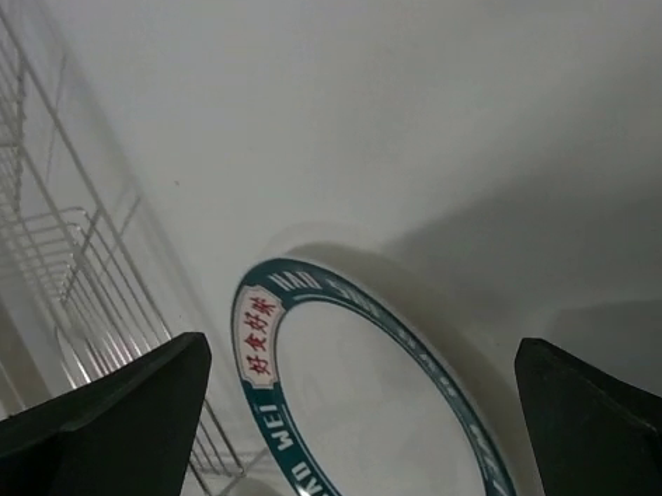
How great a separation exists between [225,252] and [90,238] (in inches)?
9.67

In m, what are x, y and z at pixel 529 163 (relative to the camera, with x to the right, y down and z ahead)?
(0.049, -0.021, 0.135)

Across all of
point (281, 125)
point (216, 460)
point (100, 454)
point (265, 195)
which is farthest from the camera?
point (216, 460)

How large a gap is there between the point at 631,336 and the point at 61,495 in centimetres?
12.3

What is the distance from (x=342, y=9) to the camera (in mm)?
166

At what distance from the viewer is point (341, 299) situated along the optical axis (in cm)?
20.9

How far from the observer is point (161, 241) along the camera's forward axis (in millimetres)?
354

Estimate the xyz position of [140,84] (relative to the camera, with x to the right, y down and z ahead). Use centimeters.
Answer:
(-9.7, -8.4, 29.4)

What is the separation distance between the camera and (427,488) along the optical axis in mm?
220

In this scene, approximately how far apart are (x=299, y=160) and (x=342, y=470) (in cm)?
15.7

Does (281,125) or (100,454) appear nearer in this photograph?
(100,454)

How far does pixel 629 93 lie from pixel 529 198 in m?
0.035

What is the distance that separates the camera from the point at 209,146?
261 mm

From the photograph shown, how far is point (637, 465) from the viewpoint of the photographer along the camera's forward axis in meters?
0.079

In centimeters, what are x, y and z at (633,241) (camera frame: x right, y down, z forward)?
(6.9, -0.2, 12.1)

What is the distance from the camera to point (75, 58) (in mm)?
354

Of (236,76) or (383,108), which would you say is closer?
(383,108)

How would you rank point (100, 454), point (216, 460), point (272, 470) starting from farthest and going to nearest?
point (216, 460), point (272, 470), point (100, 454)

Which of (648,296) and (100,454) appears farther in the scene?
(648,296)

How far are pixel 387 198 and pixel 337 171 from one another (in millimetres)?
25

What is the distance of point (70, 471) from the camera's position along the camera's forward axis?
82 mm

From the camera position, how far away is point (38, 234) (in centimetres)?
64.9

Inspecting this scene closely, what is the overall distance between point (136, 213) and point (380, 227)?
9.17 inches
